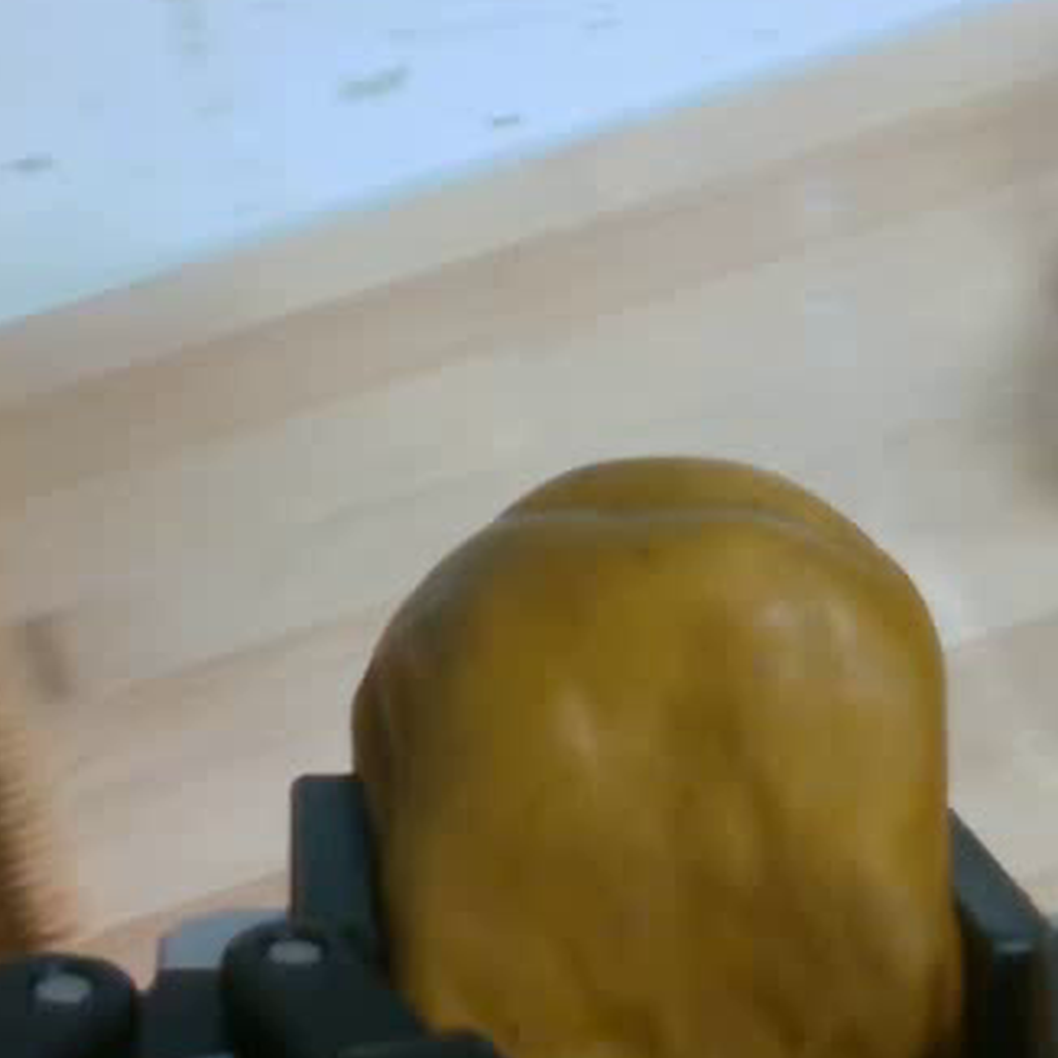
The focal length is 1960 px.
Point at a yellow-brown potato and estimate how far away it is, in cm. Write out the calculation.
Pixel: (660, 819)
Endpoints: (378, 836), (945, 808)
Size in pixels = √((945 − 378)² + (836 − 808)²) = 568 px
True size ≈ 4.3 cm
Depth = focal length × true size ÷ size in pixels = 1960 × 4.3 ÷ 568 = 14.8 cm
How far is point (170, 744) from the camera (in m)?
0.412
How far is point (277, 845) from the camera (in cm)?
40.4
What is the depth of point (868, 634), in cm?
15.0
